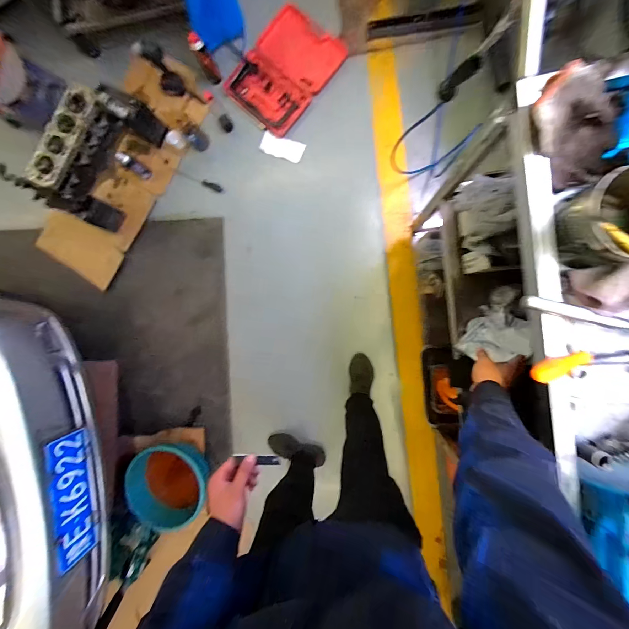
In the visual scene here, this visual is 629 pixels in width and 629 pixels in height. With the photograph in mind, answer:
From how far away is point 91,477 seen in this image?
1.023 metres

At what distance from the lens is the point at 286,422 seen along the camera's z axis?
4.736 feet

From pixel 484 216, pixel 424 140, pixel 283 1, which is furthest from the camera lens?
pixel 283 1

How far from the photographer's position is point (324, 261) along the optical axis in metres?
1.398

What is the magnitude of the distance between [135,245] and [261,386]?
1049mm

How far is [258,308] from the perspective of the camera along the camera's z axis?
1431 millimetres

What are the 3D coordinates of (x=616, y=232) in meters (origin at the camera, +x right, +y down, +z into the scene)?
(0.434, -0.118, 0.403)

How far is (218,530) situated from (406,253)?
3.857ft

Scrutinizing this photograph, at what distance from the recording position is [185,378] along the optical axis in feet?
5.079

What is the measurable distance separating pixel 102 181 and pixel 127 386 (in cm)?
106.7

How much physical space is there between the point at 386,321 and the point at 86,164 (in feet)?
5.231

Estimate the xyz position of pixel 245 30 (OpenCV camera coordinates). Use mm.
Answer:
(-365, -1511, 1491)

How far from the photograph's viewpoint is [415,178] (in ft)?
4.384

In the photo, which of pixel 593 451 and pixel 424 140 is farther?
pixel 424 140

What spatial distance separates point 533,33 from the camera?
1.411 feet

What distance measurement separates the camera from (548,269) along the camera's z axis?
1.463 feet

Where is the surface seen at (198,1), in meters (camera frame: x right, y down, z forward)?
(-0.500, -1.352, 1.214)

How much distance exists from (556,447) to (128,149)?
211.0 cm

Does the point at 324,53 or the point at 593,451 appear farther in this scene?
the point at 324,53

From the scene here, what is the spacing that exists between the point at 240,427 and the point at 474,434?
48.29 inches

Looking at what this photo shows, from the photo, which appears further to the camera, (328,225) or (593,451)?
(328,225)

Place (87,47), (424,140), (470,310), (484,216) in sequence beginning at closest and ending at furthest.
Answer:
(484,216)
(470,310)
(424,140)
(87,47)

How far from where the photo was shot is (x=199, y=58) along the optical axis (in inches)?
54.90
